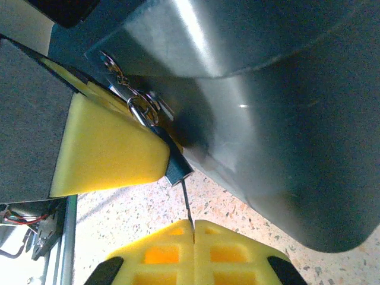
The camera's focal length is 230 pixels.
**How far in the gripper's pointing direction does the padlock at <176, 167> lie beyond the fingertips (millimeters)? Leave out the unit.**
12

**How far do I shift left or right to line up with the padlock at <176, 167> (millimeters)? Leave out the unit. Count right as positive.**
-7

